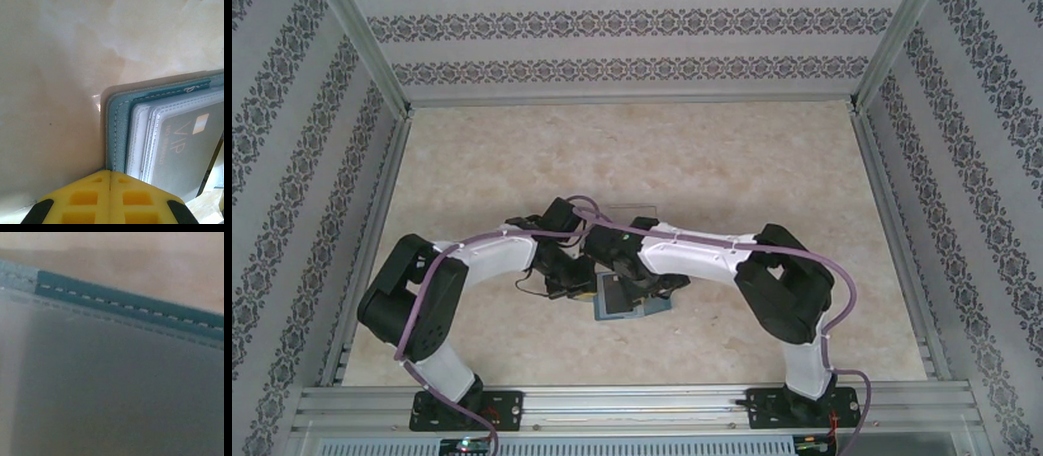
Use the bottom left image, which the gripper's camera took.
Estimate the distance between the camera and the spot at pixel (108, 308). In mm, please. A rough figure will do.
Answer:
~78mm
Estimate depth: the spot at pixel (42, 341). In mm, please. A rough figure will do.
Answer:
~84mm
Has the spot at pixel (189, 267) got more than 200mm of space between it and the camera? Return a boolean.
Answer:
false
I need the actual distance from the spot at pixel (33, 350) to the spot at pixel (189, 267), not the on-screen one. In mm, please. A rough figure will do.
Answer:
~44mm
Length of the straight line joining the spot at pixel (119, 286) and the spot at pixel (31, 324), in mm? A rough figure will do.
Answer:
~25mm
